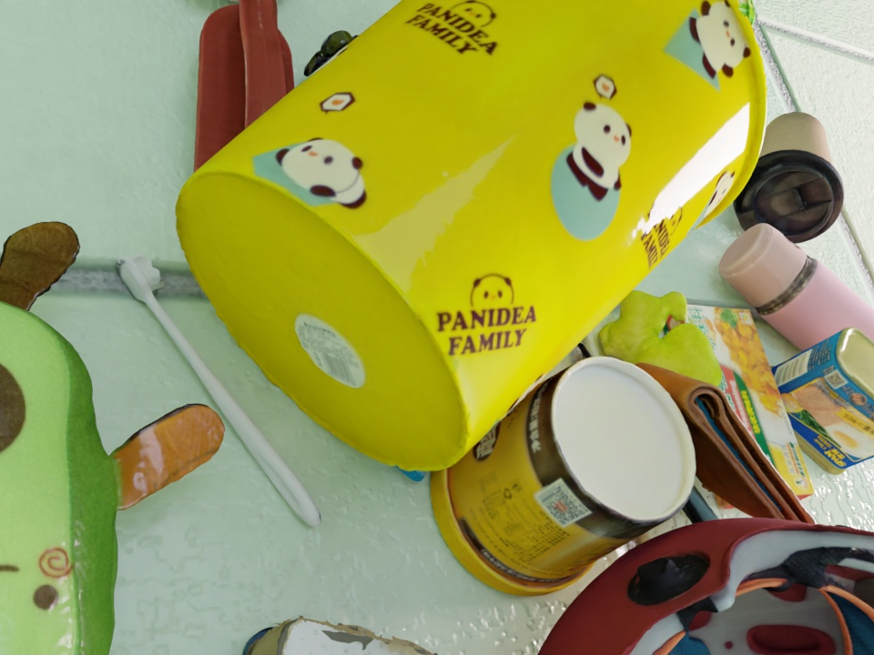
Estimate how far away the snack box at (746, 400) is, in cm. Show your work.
Edges: (711, 306), (809, 496)
Real size parallel to the image plane ~ 16.3 cm
Apparent size = sqrt((809 - 711)**2 + (496 - 306)**2) = 214 px
Focal length ~ 840 px
Depth = focal length * real size / apparent size = 840 * 16.3 / 214 = 64.0 cm
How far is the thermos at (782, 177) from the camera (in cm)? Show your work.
Edges: (794, 111), (794, 243)
Real size parallel to the image plane ~ 12.3 cm
Apparent size = 243 - 111 = 132 px
Depth = focal length * real size / apparent size = 840 * 12.3 / 132 = 78.3 cm
